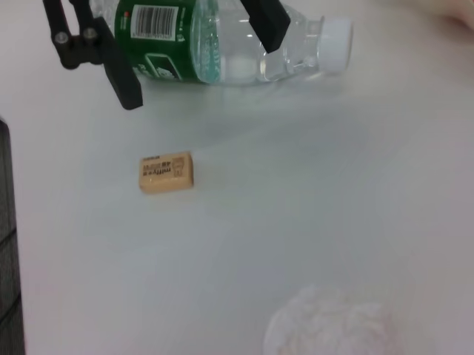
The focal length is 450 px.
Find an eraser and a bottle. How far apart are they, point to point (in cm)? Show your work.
Eraser: at (167, 172), depth ≈ 27.6 cm
Bottle: at (223, 38), depth ≈ 28.7 cm
Gap in the image plane ≈ 9.3 cm
Depth gap = 28.7 − 27.6 = 1.1 cm
Total distance = √(gap in the image plane² + depth gap²) = √(9.3² + 1.1²) = 9.4 cm
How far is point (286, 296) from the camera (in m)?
0.24
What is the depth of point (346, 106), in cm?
29.6
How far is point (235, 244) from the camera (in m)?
0.26
